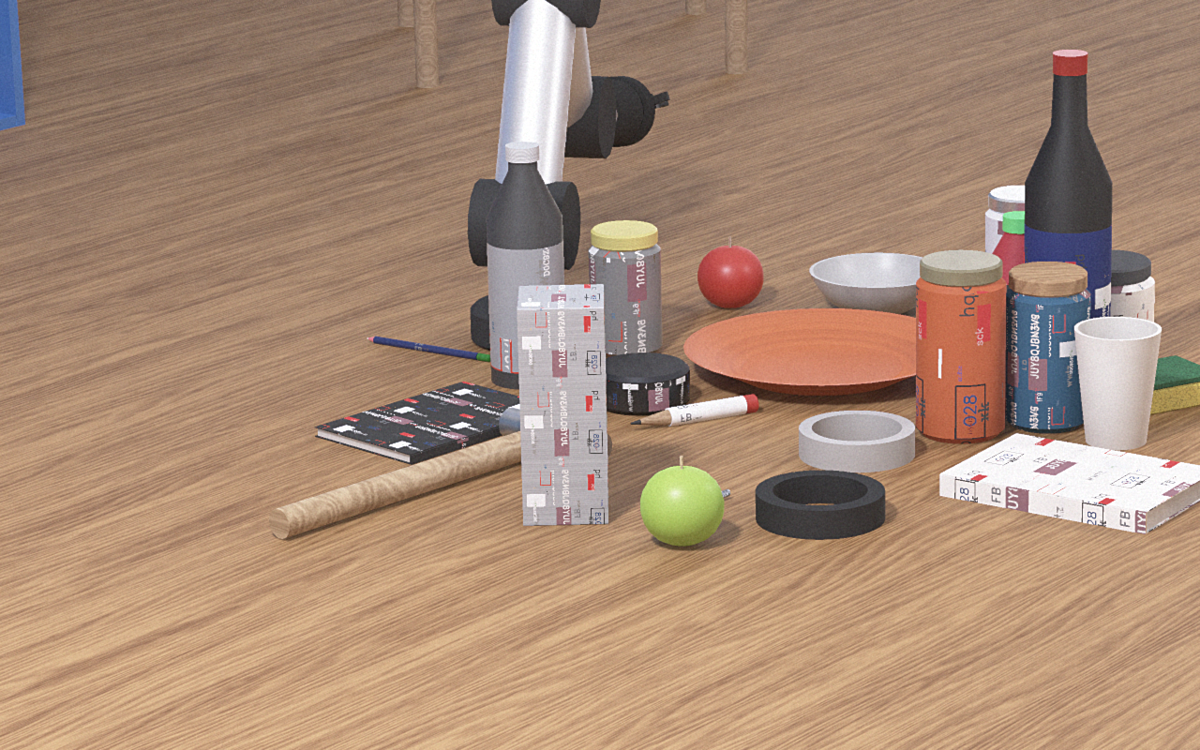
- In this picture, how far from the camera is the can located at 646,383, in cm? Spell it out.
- three hundred thirty-one centimetres
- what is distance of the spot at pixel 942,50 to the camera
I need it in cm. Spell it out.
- four hundred seventy-eight centimetres
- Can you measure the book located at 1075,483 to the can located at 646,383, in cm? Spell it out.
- forty-three centimetres
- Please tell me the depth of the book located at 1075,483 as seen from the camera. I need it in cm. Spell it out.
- three hundred six centimetres
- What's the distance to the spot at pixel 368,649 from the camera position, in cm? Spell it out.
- two hundred seventy-nine centimetres
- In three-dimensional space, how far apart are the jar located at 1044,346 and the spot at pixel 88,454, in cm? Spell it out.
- eighty-two centimetres
